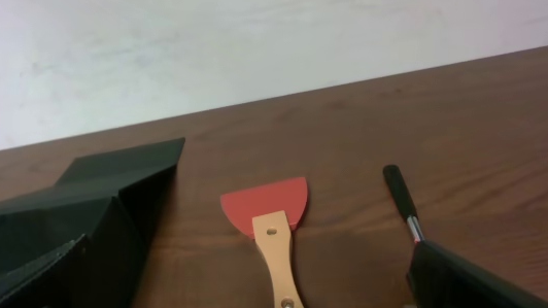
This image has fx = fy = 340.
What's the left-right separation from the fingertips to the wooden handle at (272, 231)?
right 2.3 centimeters
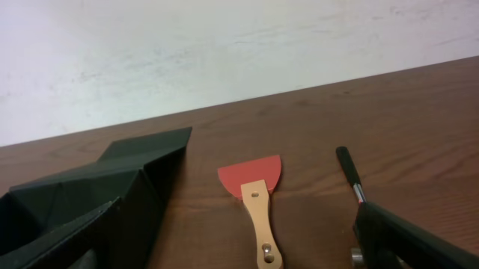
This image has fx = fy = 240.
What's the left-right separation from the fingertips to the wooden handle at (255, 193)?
right 2.3 centimeters
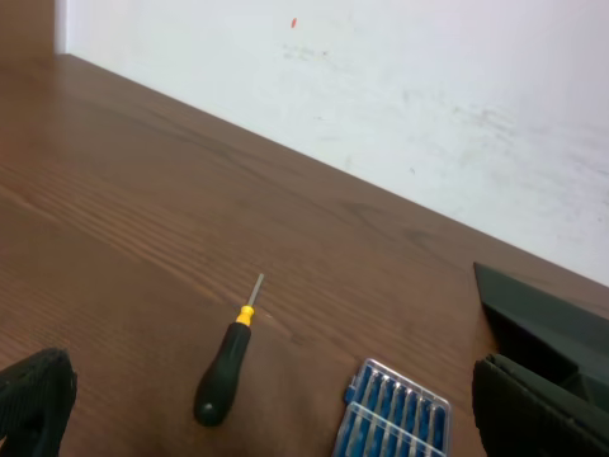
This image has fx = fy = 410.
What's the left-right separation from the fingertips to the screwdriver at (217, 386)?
left 3.6 centimeters
